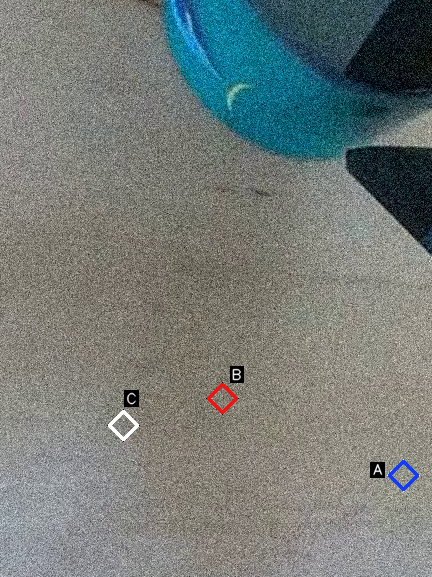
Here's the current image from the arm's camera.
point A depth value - 122mm
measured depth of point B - 111mm
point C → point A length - 56mm
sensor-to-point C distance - 105mm
